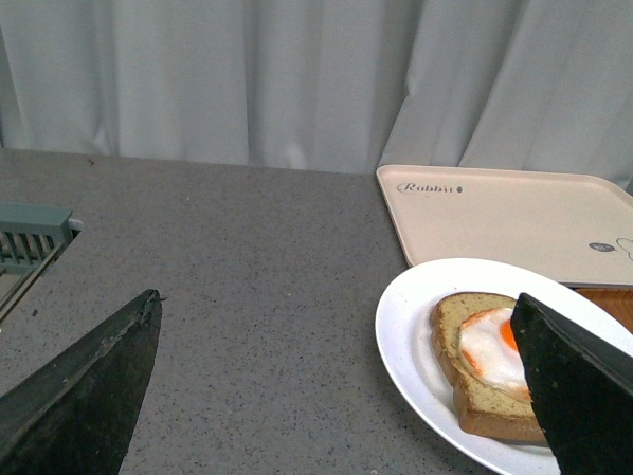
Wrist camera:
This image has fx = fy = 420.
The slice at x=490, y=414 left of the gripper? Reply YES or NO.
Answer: NO
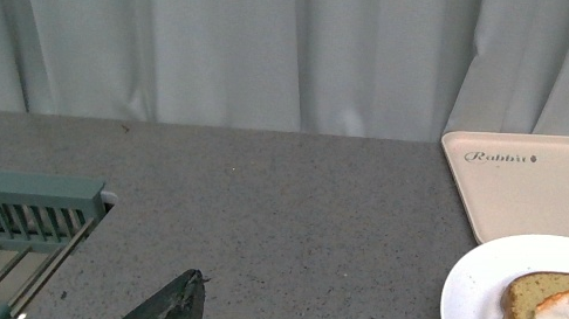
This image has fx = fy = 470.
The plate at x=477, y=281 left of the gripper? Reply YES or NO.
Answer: NO
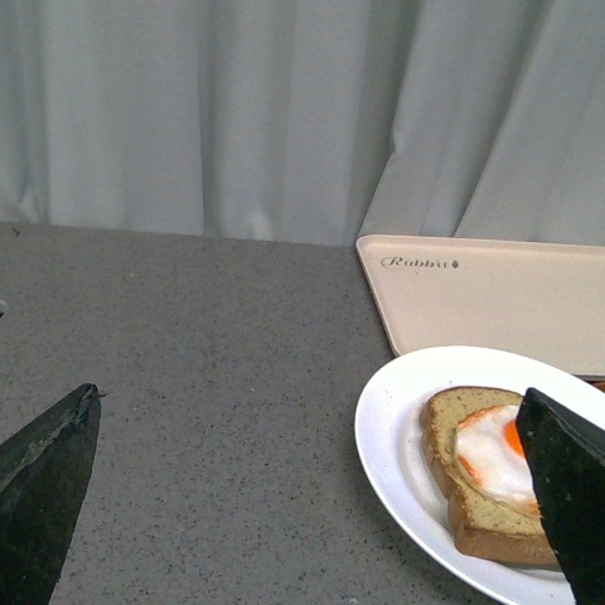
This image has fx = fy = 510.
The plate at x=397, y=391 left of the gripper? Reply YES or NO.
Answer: NO
